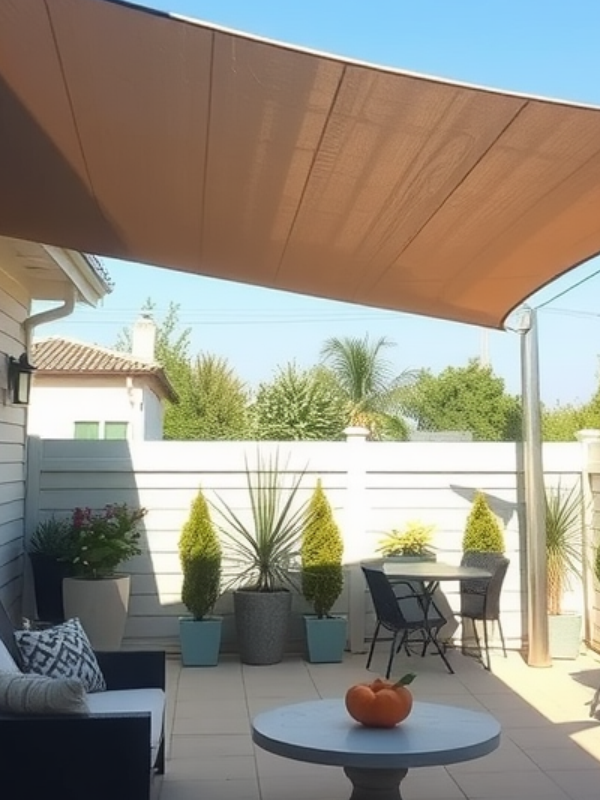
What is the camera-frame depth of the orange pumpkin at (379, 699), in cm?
410.9
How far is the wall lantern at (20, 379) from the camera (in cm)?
746.5
